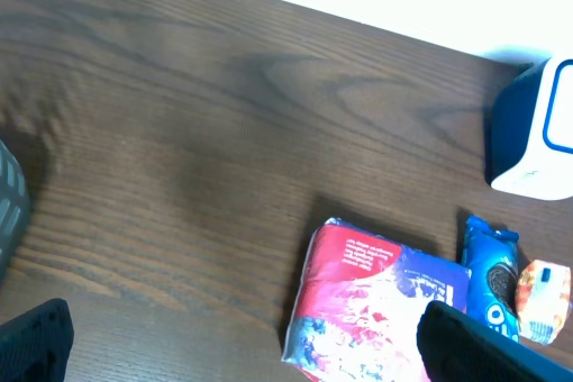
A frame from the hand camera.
1. Are the gripper fingertips closer than 10 cm to the red-and-purple pack at pixel (x=371, y=284)?
no
2. How far is the blue packet at pixel (x=491, y=245) laterally from where the fingertips are?
Probably 23.7 cm right.
3. The blue packet at pixel (x=491, y=245): how far in front of the fingers, along the direction the hand points?
I'd say 21.8 cm.
